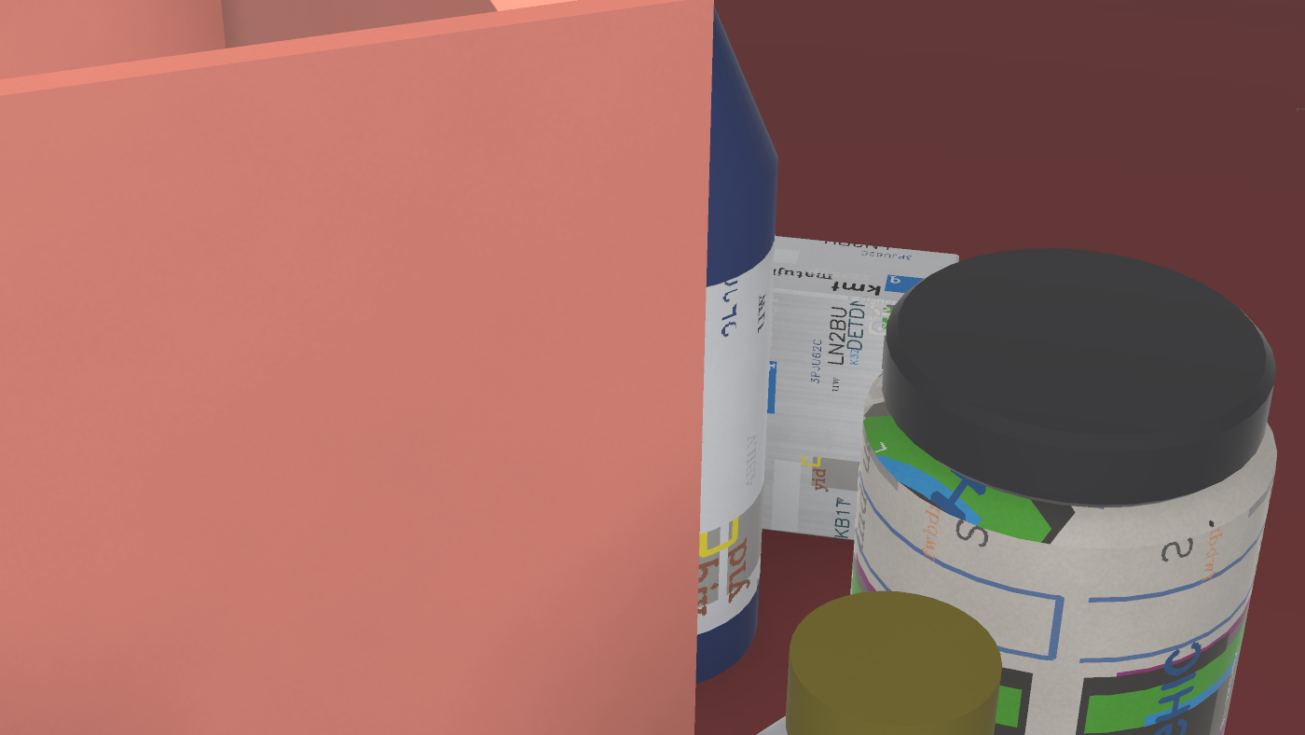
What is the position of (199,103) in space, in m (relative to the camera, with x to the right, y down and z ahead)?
(-0.058, -0.034, 0.277)

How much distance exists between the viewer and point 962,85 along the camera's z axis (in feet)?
2.648

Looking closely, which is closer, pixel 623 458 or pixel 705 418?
pixel 623 458

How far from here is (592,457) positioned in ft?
1.082

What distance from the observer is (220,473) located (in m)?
0.306

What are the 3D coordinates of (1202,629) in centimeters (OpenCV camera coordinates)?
(9.9, 4.7, 38.7)

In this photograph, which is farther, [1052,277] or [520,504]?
[1052,277]

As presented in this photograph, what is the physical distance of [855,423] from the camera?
541mm

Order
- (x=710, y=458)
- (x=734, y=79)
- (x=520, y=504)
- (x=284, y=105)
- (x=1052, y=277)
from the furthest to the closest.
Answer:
(x=710, y=458), (x=734, y=79), (x=1052, y=277), (x=520, y=504), (x=284, y=105)

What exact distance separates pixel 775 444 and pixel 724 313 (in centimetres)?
9.5

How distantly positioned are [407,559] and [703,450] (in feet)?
0.518

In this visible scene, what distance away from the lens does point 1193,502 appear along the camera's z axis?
0.374 meters

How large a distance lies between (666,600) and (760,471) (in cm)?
15.1

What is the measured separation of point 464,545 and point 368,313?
0.148 ft

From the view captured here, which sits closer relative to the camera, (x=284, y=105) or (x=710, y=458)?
(x=284, y=105)

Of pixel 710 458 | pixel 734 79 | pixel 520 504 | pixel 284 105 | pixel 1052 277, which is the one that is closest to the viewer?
pixel 284 105

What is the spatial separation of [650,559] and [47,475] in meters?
0.097

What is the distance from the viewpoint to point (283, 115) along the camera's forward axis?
282 mm

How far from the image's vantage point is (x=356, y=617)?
1.077 feet

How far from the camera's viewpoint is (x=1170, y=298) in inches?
15.86

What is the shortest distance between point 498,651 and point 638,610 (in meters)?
0.024

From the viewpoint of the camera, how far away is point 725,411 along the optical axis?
47.5 centimetres

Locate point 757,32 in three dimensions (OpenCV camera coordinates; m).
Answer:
(0.041, -0.132, 0.848)
